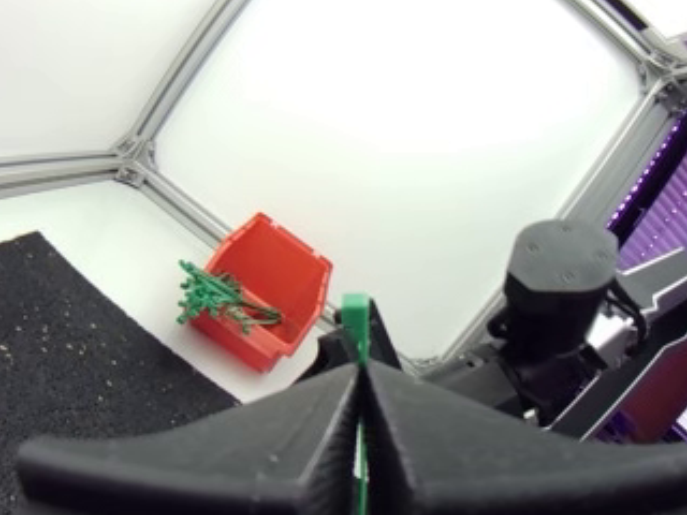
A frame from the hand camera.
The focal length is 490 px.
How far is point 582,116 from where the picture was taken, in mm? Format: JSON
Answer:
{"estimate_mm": 774}
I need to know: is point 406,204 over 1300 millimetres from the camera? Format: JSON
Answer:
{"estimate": false}
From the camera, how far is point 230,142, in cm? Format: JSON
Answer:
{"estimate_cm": 84.4}
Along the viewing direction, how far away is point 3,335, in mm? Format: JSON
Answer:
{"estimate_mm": 341}
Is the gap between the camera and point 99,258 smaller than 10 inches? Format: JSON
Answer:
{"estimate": false}
